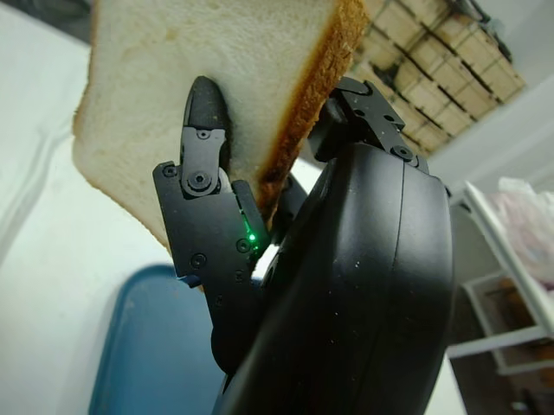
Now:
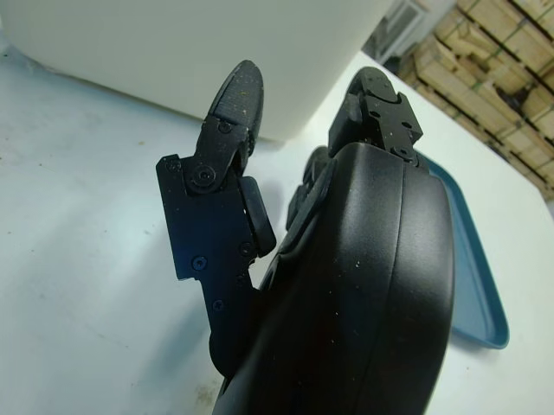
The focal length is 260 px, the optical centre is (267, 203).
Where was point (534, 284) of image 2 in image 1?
hidden
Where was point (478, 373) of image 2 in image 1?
out of view
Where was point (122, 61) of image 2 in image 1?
out of view
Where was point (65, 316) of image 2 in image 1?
out of view
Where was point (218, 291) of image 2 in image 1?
on the gripper
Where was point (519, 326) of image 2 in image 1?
out of view
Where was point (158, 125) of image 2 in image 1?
out of view
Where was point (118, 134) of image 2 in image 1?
out of view
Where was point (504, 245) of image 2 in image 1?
hidden
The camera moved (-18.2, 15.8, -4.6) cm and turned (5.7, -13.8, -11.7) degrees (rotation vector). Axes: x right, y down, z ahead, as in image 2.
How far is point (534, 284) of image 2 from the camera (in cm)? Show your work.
Match in image 1: hidden, so can't triangulate
Estimated depth ~ 35.8 cm
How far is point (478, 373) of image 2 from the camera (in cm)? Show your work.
Match in image 1: out of view, so can't triangulate
Estimated depth ~ 23.3 cm
